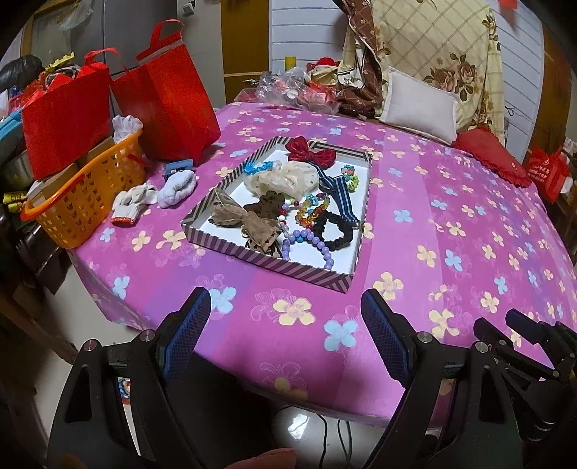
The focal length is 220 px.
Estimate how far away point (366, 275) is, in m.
0.263
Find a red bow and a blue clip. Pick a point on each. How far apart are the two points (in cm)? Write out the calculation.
Red bow: at (323, 158), depth ≈ 44.5 cm
Blue clip: at (179, 168), depth ≈ 41.8 cm
Offset in the image plane ≈ 30.7 cm
Depth offset = 44.5 − 41.8 = 2.7 cm
Distance = √(offset in the image plane² + depth offset²) = √(30.7² + 2.7²) = 30.8 cm
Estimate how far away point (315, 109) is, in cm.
86.9
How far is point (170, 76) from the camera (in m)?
0.292
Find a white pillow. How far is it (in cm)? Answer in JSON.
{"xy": [420, 105], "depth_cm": 79.5}
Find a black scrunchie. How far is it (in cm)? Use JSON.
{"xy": [334, 231], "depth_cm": 31.4}
